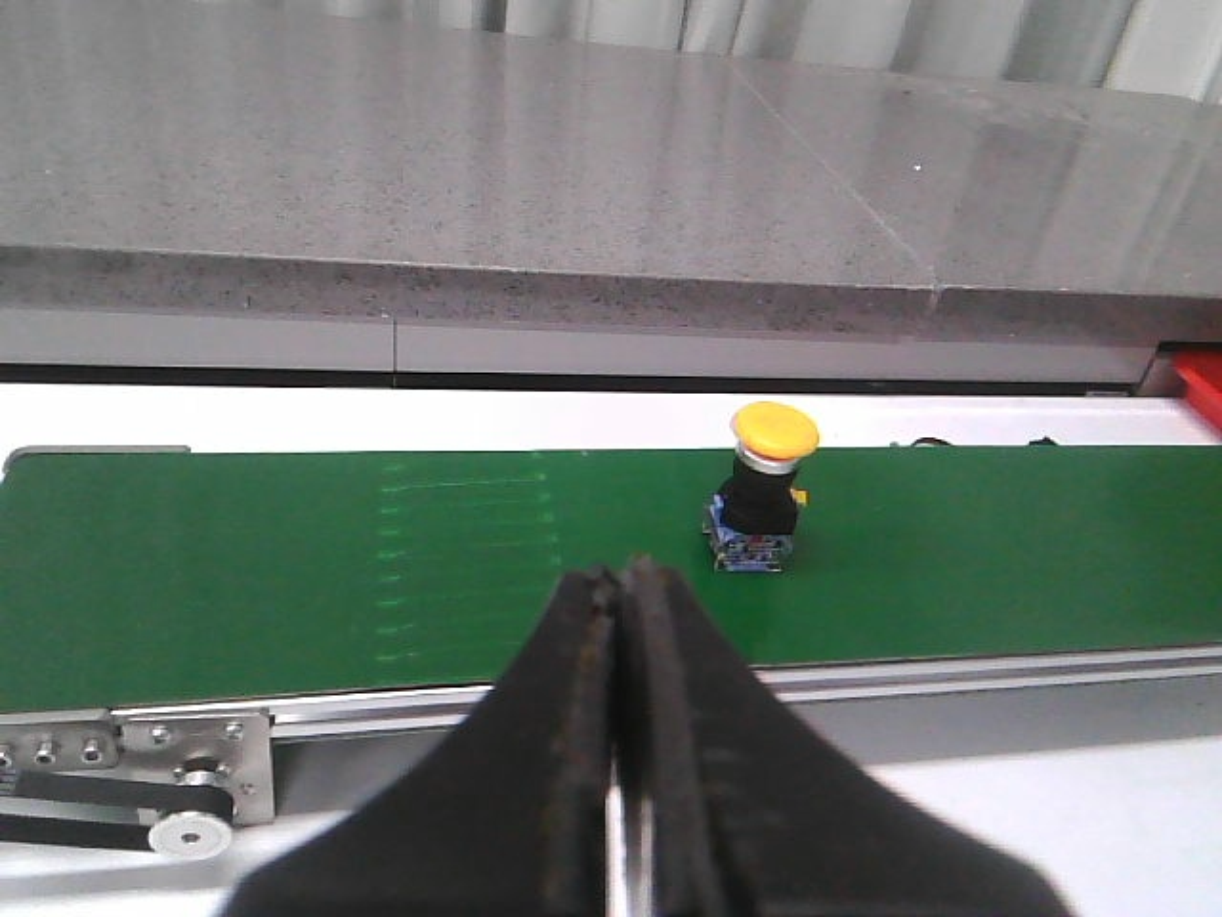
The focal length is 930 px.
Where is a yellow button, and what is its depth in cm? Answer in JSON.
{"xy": [774, 430], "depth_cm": 39.2}
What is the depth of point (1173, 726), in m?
0.474
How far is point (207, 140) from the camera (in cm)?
71.7
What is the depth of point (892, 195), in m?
0.814
